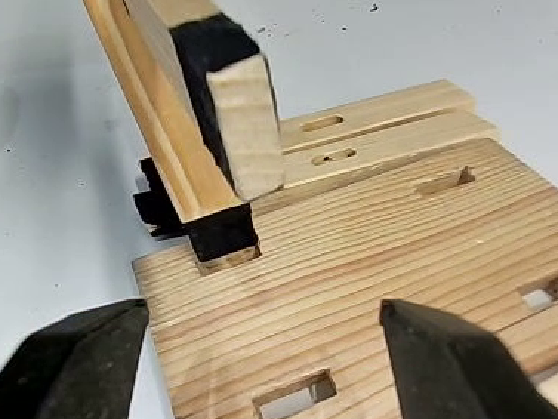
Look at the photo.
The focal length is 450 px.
For this image, determine the depth of the spot at pixel (x=318, y=252). Use centimeters. -> 23.6 centimetres
At what distance from the camera does the spot at pixel (x=468, y=293) appear? Use centimeters. -> 21.0 centimetres
Judging from the image, how far is the spot at pixel (x=162, y=385) from the spot at pixel (x=466, y=122)? Use centimeters. -> 25.2 centimetres
Please tell me the depth of the spot at pixel (x=162, y=385) as seen from the camera. Use centimeters. -> 21.0 centimetres
The spot at pixel (x=468, y=293) and the spot at pixel (x=480, y=107): distance? Use centimeters. -> 19.4 centimetres
Compute the depth of the spot at pixel (x=526, y=319) in camera coordinates. Use centimeters. -> 19.8 centimetres
Now find how far the spot at pixel (x=318, y=252) is from the spot at pixel (x=441, y=14). Use centimeters. -> 33.1 centimetres
